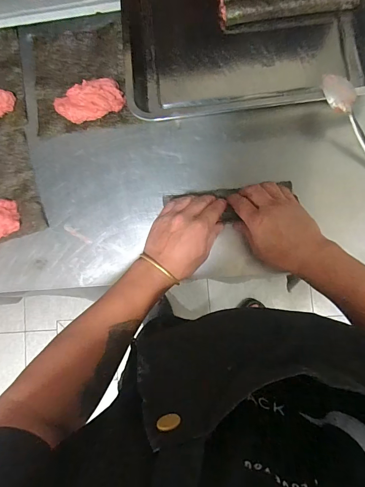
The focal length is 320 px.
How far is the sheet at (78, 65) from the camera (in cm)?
55.0
